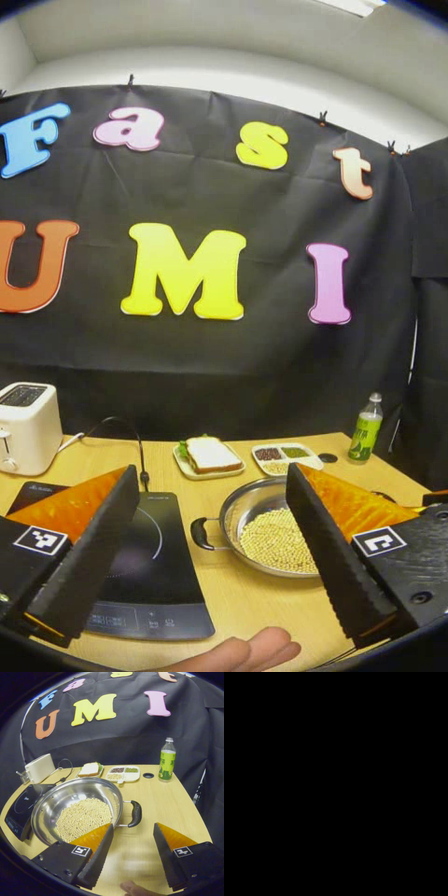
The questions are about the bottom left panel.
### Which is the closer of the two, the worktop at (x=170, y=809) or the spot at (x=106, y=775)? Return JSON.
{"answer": "worktop at (x=170, y=809)"}

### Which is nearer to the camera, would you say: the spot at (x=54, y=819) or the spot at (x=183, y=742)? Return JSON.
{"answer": "spot at (x=54, y=819)"}

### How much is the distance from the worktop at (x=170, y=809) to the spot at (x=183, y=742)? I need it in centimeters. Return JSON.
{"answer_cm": 59.1}

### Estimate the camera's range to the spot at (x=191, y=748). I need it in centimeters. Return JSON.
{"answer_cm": 50.8}

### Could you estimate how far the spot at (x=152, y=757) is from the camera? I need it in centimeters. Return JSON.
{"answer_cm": 66.7}

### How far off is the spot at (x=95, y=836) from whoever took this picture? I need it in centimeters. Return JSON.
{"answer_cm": 10.6}

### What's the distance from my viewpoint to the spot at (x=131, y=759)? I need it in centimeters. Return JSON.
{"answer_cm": 70.9}

